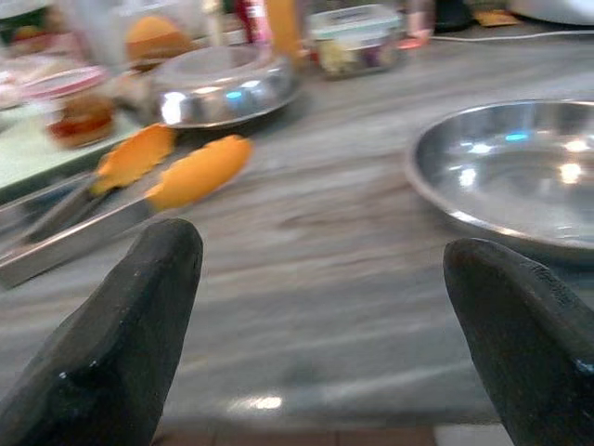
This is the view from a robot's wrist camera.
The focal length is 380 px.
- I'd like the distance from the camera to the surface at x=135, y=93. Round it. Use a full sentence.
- The estimated depth of the surface at x=135, y=93 from the camera is 17in.
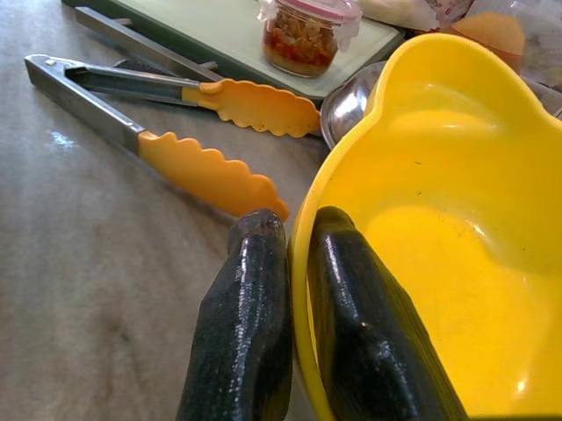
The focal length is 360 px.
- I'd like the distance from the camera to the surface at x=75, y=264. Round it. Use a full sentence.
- The estimated depth of the surface at x=75, y=264 from the camera is 5in.
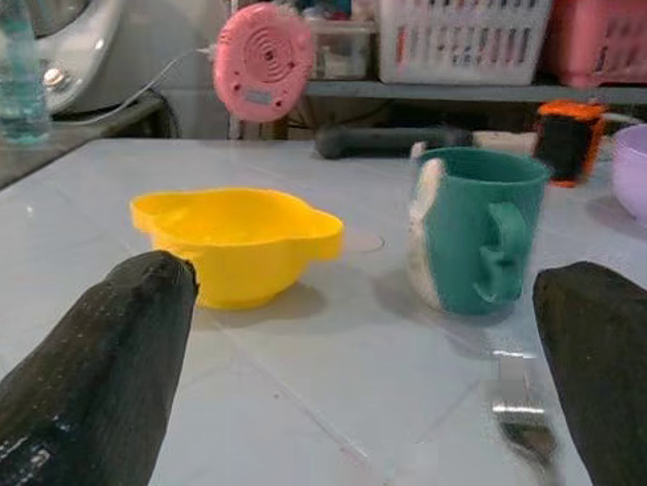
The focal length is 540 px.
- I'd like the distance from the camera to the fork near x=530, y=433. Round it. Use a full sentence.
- The estimated depth of the fork near x=530, y=433 from the camera is 10in.
